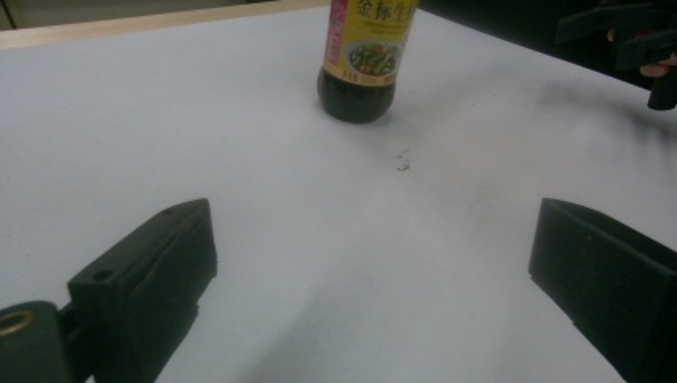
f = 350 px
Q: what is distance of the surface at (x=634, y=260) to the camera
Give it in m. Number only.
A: 0.064
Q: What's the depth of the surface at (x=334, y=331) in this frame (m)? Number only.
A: 0.153
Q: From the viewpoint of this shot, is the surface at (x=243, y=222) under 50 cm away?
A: yes
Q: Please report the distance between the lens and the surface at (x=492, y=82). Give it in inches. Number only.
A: 16.2
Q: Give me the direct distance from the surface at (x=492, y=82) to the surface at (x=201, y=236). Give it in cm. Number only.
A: 41.9
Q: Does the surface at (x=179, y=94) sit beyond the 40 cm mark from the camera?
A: no
